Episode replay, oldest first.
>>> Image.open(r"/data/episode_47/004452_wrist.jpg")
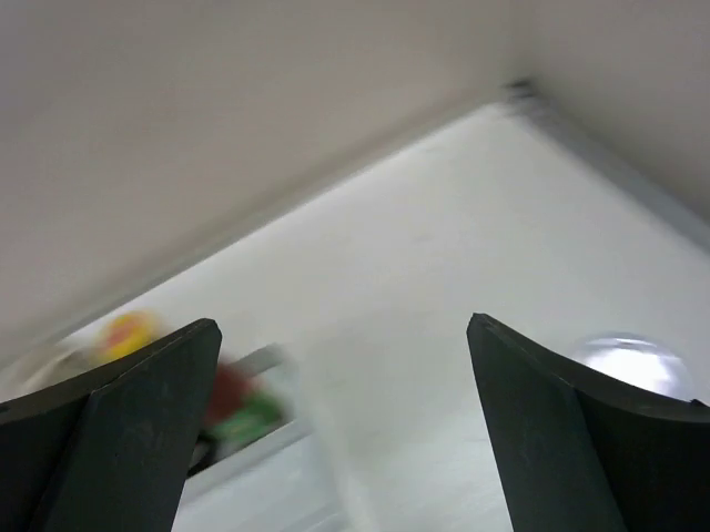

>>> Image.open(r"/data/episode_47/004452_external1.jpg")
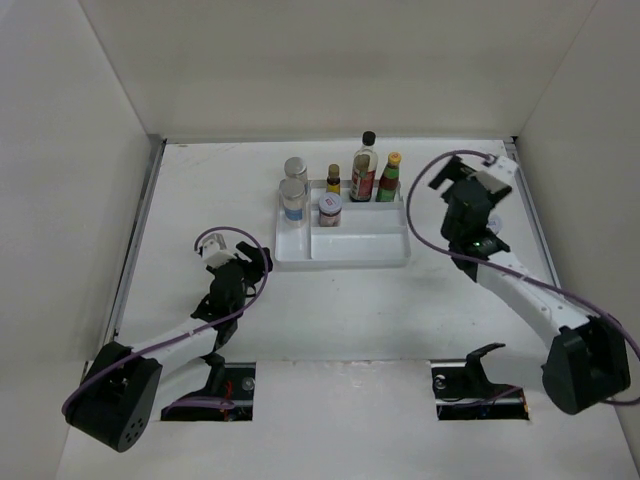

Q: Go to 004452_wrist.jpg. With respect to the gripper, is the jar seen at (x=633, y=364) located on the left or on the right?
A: Right.
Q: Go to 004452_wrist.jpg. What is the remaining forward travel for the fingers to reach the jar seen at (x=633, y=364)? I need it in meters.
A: 0.081 m.
